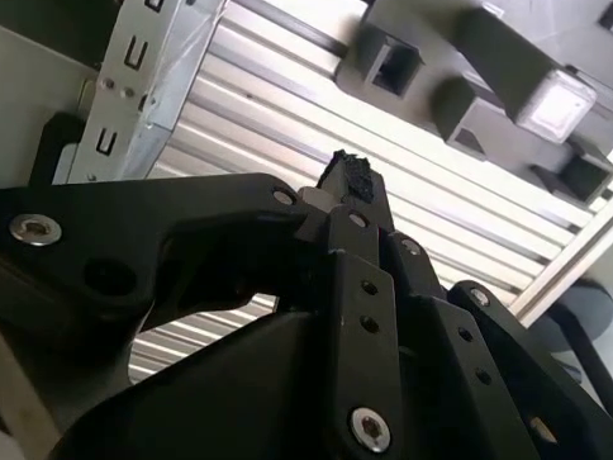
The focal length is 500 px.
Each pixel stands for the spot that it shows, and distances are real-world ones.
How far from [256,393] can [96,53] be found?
0.577 ft

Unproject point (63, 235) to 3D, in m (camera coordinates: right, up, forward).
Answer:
(-0.035, -0.001, 0.074)

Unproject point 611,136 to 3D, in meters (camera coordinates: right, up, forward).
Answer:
(0.230, 0.070, 0.359)

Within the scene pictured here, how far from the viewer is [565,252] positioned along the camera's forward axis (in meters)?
0.43

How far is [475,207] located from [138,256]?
36.9 cm

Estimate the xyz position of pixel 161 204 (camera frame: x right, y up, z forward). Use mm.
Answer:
(-25, 5, 90)

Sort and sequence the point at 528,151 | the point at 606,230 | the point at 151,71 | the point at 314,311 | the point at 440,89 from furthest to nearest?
the point at 606,230 > the point at 528,151 > the point at 440,89 > the point at 151,71 > the point at 314,311

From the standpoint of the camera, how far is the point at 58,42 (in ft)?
0.63

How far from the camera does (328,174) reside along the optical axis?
0.15 m

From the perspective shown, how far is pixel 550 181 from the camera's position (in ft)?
1.17

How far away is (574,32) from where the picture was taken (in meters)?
0.32

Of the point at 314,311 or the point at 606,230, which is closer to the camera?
the point at 314,311

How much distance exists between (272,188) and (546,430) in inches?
2.86

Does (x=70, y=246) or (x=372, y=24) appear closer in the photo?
(x=70, y=246)

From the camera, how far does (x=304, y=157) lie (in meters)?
0.38

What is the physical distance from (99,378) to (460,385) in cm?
5.2

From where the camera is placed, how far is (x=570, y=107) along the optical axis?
205 millimetres

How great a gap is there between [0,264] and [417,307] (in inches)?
2.75

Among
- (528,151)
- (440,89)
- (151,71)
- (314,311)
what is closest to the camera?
(314,311)

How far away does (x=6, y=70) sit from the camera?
0.19 m

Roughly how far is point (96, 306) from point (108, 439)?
1.8 cm

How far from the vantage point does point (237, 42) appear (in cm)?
33.2

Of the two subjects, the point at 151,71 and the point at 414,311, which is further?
the point at 151,71
